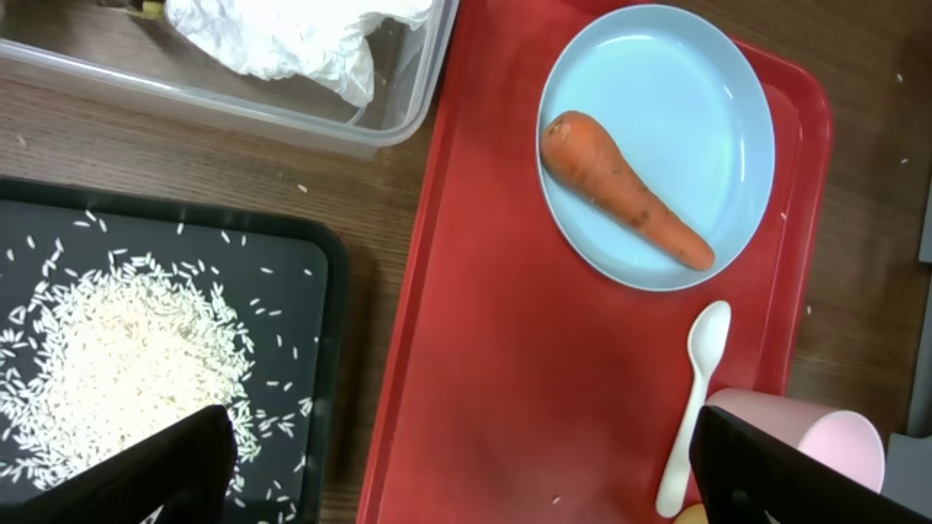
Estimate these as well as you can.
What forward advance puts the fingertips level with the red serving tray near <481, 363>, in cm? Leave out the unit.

16.8

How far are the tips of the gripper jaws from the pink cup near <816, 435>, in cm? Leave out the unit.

27.1

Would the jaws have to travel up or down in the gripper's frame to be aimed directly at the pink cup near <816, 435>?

down

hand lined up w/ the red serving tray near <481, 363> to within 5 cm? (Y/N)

N

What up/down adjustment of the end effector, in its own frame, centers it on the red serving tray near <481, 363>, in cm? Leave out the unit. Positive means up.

-11.4

